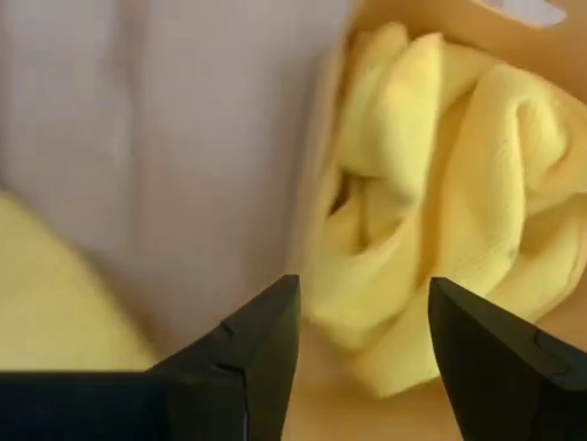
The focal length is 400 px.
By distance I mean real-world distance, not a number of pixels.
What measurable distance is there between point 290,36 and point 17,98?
0.104 metres

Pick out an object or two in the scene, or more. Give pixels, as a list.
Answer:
- yellow towel (451,195)

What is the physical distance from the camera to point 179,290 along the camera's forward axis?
0.168 meters

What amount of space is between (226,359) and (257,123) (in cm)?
12.5

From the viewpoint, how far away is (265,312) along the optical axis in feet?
0.262

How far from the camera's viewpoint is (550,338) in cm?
6.6

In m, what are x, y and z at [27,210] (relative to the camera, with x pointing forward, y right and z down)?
(0.150, -0.094, -0.004)

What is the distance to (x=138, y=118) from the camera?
0.157 m

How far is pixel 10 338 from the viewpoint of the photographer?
15.2 centimetres

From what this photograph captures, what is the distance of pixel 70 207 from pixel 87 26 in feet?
0.216

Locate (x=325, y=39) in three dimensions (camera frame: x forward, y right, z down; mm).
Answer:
(177, 15, -81)

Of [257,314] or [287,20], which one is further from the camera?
[287,20]

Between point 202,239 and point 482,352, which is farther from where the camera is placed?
point 202,239

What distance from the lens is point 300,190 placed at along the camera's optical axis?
0.179 meters

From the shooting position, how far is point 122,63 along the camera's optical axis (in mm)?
154

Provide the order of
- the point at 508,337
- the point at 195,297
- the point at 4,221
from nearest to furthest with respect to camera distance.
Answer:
1. the point at 508,337
2. the point at 4,221
3. the point at 195,297

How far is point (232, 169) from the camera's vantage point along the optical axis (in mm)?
169

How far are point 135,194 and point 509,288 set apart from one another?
166 mm
